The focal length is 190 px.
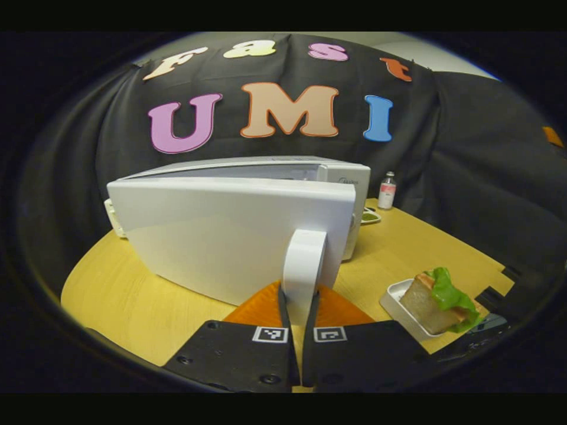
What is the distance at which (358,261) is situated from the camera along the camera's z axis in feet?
1.16

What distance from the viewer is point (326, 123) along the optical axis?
620 millimetres

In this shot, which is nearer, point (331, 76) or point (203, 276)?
point (203, 276)

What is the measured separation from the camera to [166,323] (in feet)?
0.67

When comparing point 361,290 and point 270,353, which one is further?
point 361,290

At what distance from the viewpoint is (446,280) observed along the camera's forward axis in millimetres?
130

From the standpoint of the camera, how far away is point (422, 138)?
0.60 meters

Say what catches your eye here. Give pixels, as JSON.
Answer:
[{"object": "yellow wooden table", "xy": [116, 295]}]

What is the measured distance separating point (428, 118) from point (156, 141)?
1134 millimetres

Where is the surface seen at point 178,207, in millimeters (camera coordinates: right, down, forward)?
(-99, -6, 157)

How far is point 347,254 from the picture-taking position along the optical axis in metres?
0.35

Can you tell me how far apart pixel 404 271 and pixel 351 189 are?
1.012 ft

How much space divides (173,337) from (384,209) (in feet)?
2.40

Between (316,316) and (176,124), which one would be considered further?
(176,124)

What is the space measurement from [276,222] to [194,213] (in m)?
0.08

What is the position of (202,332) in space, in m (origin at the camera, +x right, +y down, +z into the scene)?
(-0.041, 0.064, 0.066)

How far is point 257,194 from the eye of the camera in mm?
130

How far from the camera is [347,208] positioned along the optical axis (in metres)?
0.12
